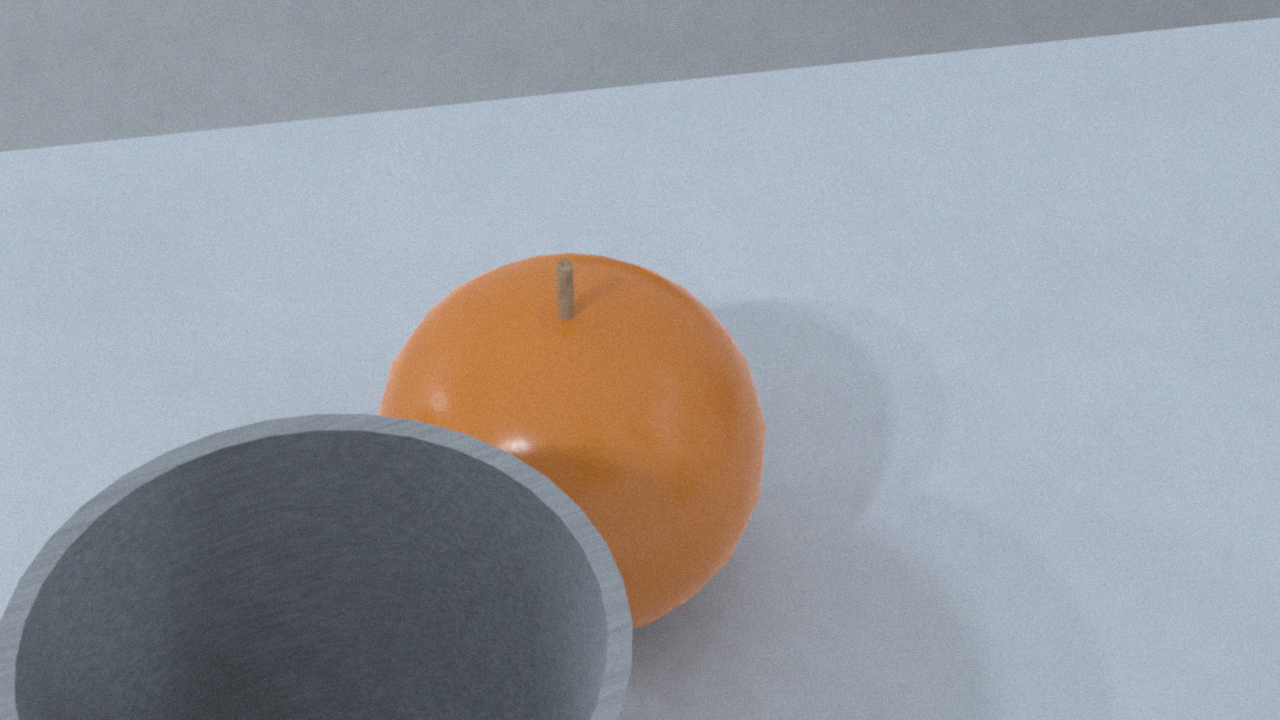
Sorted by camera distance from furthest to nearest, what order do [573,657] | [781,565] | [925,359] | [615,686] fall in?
1. [925,359]
2. [781,565]
3. [573,657]
4. [615,686]

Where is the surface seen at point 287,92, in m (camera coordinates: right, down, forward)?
(-0.213, -0.161, 1.501)

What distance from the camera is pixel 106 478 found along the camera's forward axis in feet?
1.419

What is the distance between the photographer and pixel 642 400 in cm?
37.1

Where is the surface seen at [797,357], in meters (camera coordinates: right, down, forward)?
(0.029, 0.000, 0.453)

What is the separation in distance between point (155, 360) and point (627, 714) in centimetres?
11.8

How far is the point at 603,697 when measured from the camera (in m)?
0.292

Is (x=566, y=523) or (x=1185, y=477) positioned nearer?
(x=566, y=523)

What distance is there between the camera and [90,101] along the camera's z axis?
1.496 meters

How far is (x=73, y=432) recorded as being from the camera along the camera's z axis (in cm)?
44.0

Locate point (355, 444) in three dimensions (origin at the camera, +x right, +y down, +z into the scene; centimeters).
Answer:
(-3.7, 1.1, 32.4)

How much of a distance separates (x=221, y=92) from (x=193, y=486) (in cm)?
120.9

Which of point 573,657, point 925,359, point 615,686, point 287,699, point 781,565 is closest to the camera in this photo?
point 615,686

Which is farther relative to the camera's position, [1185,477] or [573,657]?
[1185,477]

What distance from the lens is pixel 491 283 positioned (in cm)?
38.8

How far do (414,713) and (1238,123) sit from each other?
0.234 m

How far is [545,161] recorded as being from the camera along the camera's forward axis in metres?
0.493

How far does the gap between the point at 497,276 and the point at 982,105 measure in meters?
0.152

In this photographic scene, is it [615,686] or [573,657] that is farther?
[573,657]

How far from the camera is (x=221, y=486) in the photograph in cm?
32.4

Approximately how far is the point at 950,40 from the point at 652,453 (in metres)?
1.200

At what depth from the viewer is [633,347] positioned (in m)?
0.375

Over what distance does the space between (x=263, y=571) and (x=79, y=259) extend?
6.15 inches
